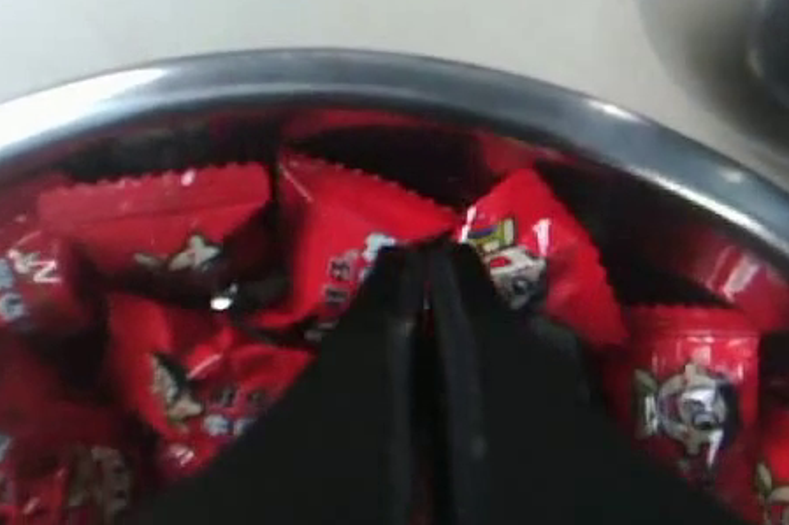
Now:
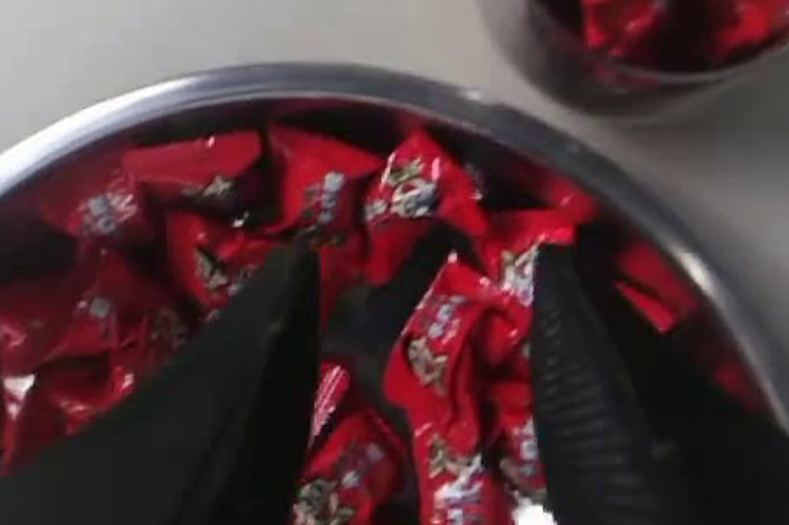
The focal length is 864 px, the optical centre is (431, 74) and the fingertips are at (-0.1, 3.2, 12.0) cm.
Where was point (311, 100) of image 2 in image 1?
[355, 114]
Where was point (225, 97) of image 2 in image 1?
[215, 97]
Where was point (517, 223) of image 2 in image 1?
[667, 328]
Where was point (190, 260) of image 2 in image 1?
[143, 371]
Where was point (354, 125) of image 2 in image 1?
[414, 160]
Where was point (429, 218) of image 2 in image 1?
[533, 313]
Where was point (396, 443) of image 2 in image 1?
out of view
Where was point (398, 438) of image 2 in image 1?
out of view
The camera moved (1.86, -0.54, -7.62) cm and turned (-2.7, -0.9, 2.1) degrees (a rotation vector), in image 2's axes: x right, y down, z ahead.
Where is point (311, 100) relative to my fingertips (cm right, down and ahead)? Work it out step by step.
Match in image 1: (355, 114)
Lens distortion: small
Without the rotation = (355, 114) rotated by (2.7, 0.9, -2.1) degrees = (370, 76)
Disparity in x = 370 - 311 = 59 px
Pixels from centre = 370 - 431 = -61 px
Depth = (focal length * move right - pixels from centre * move ahead) / disparity = (864 * 1.86 - (-61) * (-7.62)) / 59 = (1607.04 - 464.82) / 59 = 1142.22 / 59 = 19.4 cm
Right of the camera = (x - centre x) * depth / focal length = (311 - 431) * 19.4 / 864 = -2.7 cm
Down from the camera = (y - centre y) * depth / focal length = (100 - 74) * 19.4 / 864 = 0.6 cm
From the fingertips = (right, down, depth) - fingertips = (-2.7, 0.6, 19.4) - (-0.1, 3.2, 12.0) = (-2.6, -2.6, 7.4) cm
Between the fingers? no
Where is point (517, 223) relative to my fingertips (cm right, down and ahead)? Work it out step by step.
Match in image 1: (667, 328)
Lens distortion: small
Without the rotation = (667, 328) rotated by (2.7, 0.9, -2.1) degrees = (687, 276)
Disparity in x = 687 - 517 = 170 px
Pixels from centre = 687 - 431 = 256 px
Depth = (focal length * move right - pixels from centre * move ahead) / disparity = (864 * 1.86 - 256 * (-7.62)) / 170 = (1607.04 - (-1950.72)) / 170 = 3557.76 / 170 = 20.9 cm
Right of the camera = (x - centre x) * depth / focal length = (517 - 431) * 20.9 / 864 = 2.1 cm
Down from the camera = (y - centre y) * depth / focal length = (223 - 74) * 20.9 / 864 = 3.6 cm
From the fingertips = (right, down, depth) - fingertips = (2.1, 3.6, 20.9) - (-0.1, 3.2, 12.0) = (2.2, 0.4, 8.9) cm
Between the fingers? no
